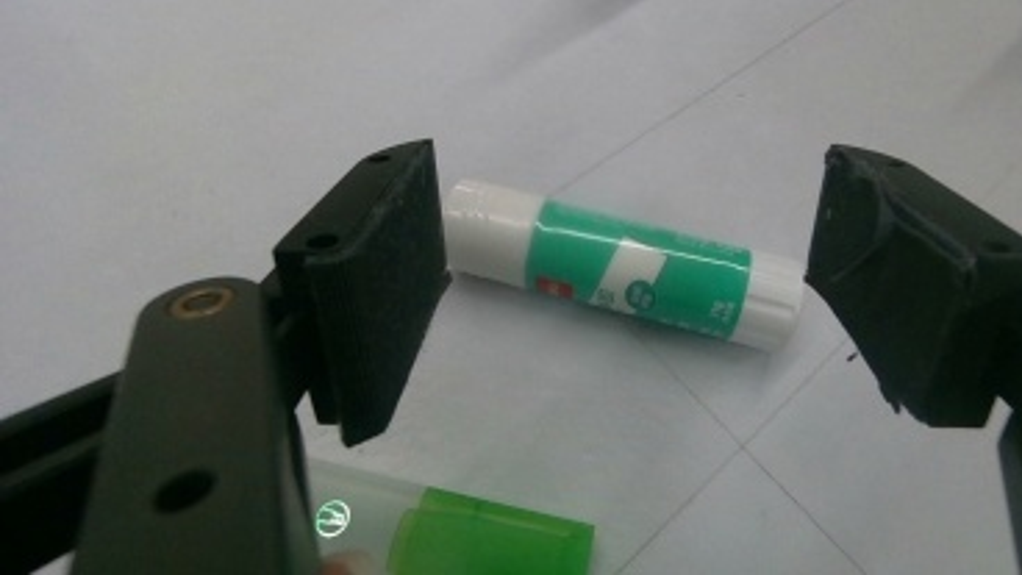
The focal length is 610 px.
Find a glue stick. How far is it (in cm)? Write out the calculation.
Position in the image: (704, 287)
Endpoints: (609, 307), (630, 223)
Apparent span = sqrt((630 - 609)^2 + (307 - 223)^2) = 87 px
True span: about 2.2 cm
Distance = focal length * true span / apparent span = 610 * 2.2 / 87 = 15.4 cm
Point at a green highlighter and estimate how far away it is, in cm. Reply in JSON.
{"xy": [440, 531], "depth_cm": 12.8}
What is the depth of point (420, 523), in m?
0.129
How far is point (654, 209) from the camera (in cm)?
19.2
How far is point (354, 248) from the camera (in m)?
0.077
